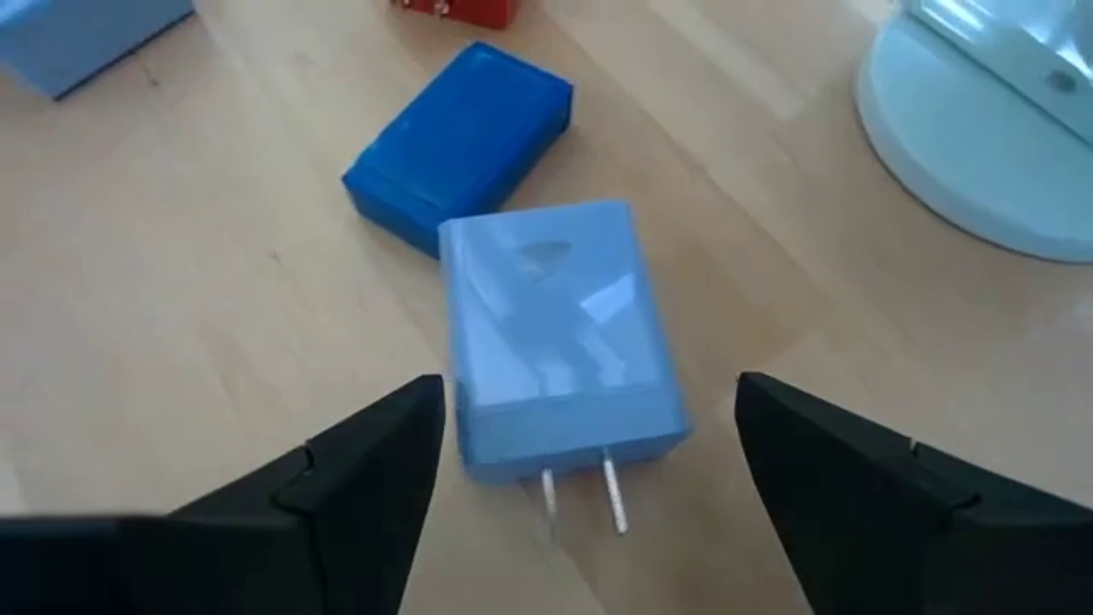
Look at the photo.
1. Planning a pinch grasp on the blue block: how wide is it? In m, please. Reply in plain English.
My estimate is 0.04 m.
2. How long is the blue block? In m, please. Reply in plain English.
Best guess, 0.06 m.
3. Of the blue block and the lavender-blue charger, which is a longer way from the camera? Reply in plain English.
The blue block is deeper.
